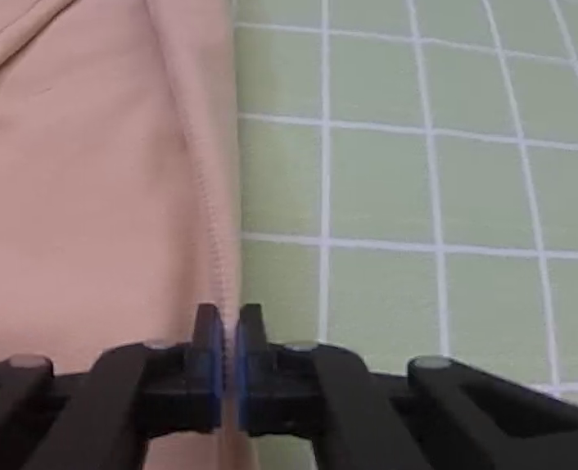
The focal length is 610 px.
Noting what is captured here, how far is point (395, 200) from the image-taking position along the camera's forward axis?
205mm

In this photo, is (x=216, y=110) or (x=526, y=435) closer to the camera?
(x=526, y=435)

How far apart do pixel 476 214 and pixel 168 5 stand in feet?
0.41

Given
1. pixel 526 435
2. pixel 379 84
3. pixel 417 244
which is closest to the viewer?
pixel 526 435

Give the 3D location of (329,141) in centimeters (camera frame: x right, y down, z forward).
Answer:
(1.4, -3.3, 21.3)

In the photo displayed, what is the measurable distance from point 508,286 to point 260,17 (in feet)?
0.47

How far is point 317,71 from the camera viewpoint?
0.23 m

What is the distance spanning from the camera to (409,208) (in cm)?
20.3

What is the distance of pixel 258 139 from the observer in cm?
21.1

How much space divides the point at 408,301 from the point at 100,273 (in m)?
0.09

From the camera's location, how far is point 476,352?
182 mm

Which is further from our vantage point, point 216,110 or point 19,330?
point 216,110

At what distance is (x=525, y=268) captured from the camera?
0.645 feet

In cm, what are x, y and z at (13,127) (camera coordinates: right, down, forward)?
(-8.7, -3.3, 17.6)

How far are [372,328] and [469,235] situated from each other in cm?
4.8

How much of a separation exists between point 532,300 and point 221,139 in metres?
0.11

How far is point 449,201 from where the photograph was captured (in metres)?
0.21

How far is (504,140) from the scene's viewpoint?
8.70 inches

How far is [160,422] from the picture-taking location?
91 mm

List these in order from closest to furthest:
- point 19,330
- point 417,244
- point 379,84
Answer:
point 19,330 → point 417,244 → point 379,84

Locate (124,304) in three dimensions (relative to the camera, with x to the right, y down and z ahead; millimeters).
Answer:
(-42, 18, 152)

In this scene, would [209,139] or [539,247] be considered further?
[539,247]

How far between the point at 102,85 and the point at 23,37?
0.05 metres
